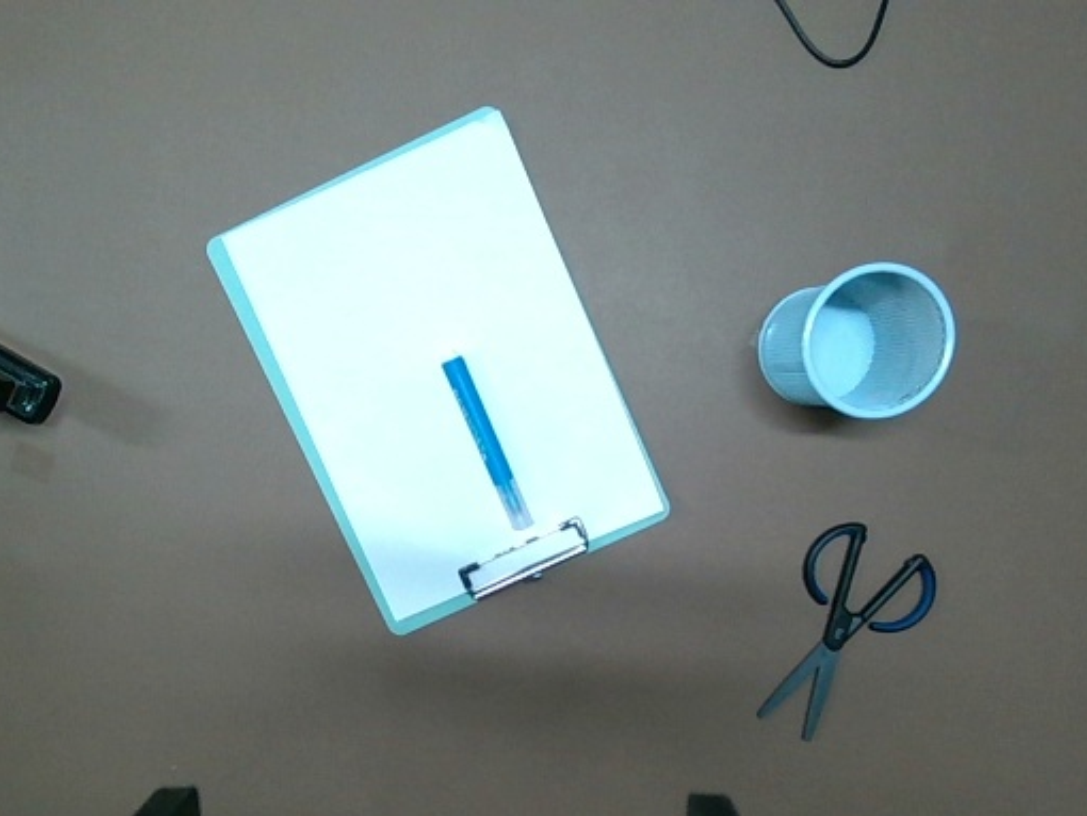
true distance the blue marker near (455, 367) to the clipboard near (412, 265) (cm): 8
object length the clipboard near (412, 265) (cm): 31
distance camera to the blue marker near (455, 367) (cm): 57
